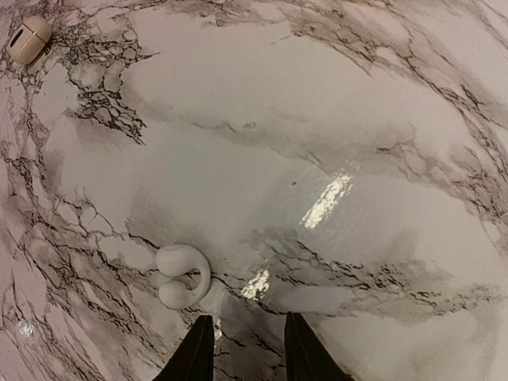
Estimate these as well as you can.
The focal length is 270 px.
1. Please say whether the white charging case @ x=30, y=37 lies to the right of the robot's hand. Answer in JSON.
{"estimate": false}
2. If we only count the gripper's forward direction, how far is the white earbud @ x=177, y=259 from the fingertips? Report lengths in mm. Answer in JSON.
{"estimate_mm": 19}
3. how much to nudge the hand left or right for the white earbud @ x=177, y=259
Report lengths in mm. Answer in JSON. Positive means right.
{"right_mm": -29}
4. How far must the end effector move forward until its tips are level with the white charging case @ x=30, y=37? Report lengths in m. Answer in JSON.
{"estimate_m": 0.13}
